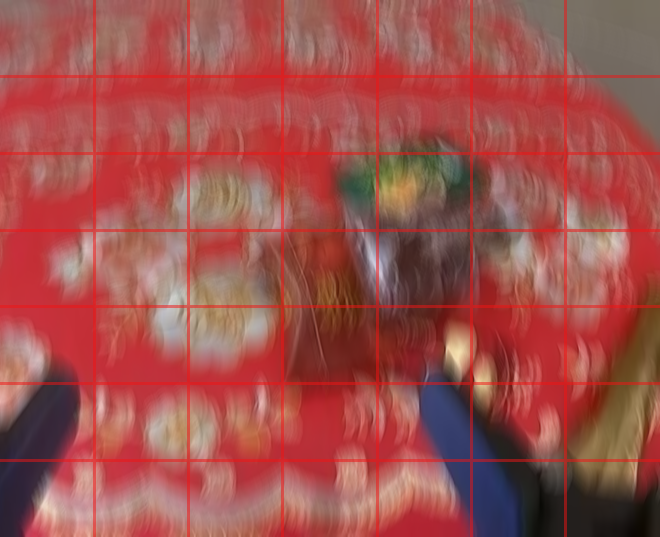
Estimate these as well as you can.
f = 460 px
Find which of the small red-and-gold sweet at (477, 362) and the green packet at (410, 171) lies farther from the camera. The green packet
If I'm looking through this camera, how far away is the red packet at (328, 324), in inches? 7.5 inches
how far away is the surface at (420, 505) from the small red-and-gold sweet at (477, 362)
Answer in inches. 2.6 inches
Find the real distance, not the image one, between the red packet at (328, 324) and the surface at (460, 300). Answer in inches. 2.9 inches
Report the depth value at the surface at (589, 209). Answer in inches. 11.7 inches
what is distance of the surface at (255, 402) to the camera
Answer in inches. 7.1 inches
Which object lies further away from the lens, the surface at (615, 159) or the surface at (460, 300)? The surface at (615, 159)
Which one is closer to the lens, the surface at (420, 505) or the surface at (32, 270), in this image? The surface at (420, 505)
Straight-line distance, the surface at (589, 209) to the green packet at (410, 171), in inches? 5.8 inches
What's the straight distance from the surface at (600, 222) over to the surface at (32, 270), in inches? 14.2 inches
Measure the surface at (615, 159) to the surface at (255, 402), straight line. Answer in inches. 14.5 inches
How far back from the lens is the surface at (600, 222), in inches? 11.3 inches
